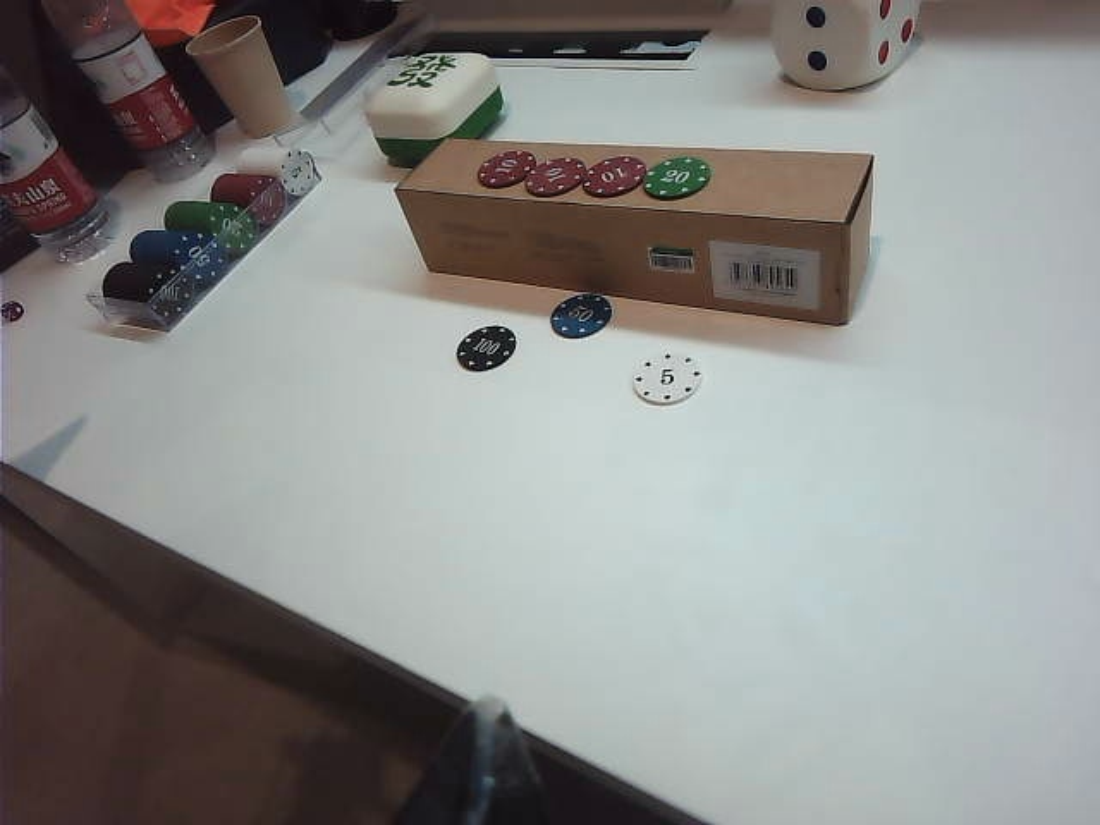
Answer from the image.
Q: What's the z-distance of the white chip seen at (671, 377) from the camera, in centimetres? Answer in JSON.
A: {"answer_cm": 43.6}
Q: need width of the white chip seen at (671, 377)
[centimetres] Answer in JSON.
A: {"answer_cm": 3.9}
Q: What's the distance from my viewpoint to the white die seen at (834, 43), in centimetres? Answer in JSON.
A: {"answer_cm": 57.0}
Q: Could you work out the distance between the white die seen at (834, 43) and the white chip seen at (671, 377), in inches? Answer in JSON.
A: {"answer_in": 12.3}
